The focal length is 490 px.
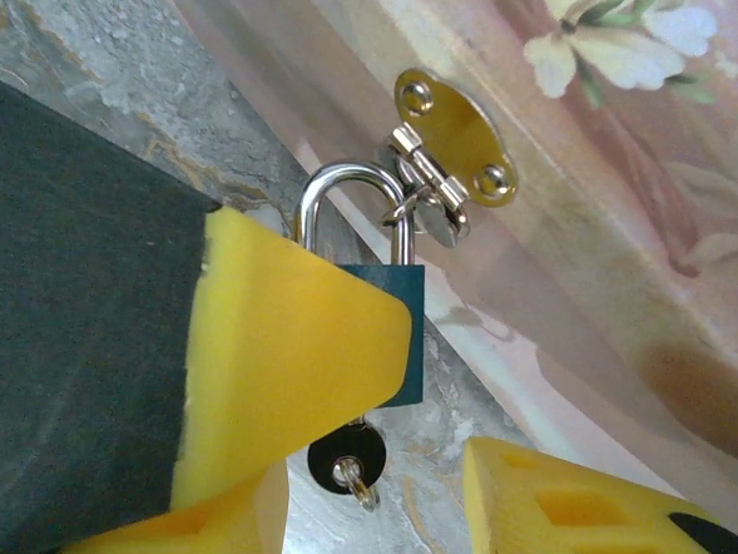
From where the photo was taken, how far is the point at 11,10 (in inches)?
7.52

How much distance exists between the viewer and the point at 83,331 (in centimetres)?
5.0

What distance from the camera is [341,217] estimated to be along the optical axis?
18.4 centimetres

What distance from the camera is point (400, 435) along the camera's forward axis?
17.7 centimetres

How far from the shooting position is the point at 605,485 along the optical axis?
0.070 meters

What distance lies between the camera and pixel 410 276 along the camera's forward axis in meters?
0.092

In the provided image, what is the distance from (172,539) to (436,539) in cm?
13.6

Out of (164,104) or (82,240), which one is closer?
(82,240)

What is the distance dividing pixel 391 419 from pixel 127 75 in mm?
165

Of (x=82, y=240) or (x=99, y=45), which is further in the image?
(x=99, y=45)

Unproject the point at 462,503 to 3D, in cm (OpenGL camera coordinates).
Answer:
(3.4, -8.1, -17.4)

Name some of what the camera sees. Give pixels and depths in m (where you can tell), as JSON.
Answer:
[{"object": "hasp", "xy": [450, 153]}, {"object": "box", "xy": [594, 166]}, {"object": "padlock", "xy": [416, 295], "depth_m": 0.093}, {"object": "key", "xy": [343, 460]}]

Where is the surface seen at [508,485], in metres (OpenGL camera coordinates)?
(0.020, -0.030, -0.070)

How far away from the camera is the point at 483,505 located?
0.254 ft

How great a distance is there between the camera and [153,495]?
0.053 meters

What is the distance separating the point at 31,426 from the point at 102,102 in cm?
17.6

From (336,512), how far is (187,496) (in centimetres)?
13.3

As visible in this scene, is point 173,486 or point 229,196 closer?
point 173,486
